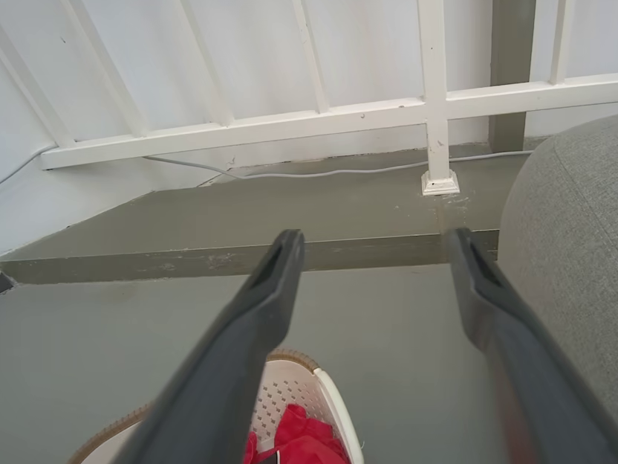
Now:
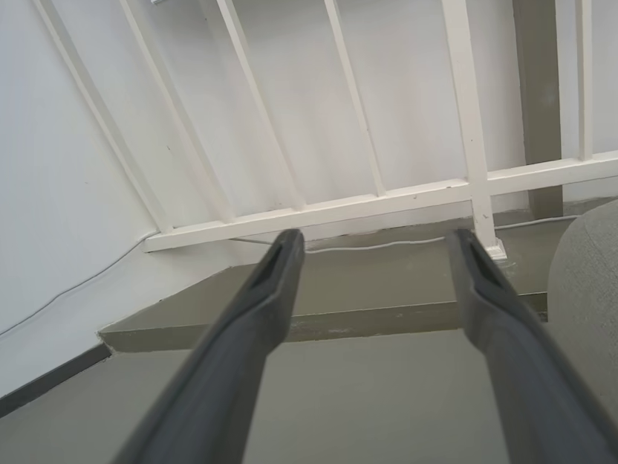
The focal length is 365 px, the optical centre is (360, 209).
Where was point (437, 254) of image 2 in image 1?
[387, 185]
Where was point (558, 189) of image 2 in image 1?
[522, 117]
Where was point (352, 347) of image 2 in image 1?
hidden
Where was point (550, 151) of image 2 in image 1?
[518, 71]
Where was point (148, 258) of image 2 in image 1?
[46, 176]
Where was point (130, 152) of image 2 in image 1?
[9, 40]
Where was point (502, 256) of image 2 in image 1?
[455, 189]
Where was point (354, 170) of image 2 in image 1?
[298, 85]
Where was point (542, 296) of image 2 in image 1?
[493, 233]
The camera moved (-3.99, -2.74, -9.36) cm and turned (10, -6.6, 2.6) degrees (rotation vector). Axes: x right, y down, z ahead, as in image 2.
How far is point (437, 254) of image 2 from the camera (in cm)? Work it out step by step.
In image 1: (387, 185)
Lens distortion: small
With the camera's turn undone = (387, 185) rotated by (-10, 6.6, -2.6) degrees = (430, 247)
Shift in x = 430 - 437 = -7 px, too small to triangulate
Estimated depth ≈ 87.0 cm
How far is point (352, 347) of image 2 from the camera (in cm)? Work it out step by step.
In image 1: hidden, so can't triangulate
Estimated depth ≈ 76.8 cm
